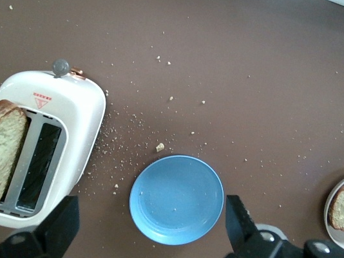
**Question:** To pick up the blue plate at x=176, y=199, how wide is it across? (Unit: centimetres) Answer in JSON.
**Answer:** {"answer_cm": 19.6}

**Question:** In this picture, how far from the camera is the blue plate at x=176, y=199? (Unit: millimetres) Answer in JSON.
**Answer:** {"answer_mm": 534}

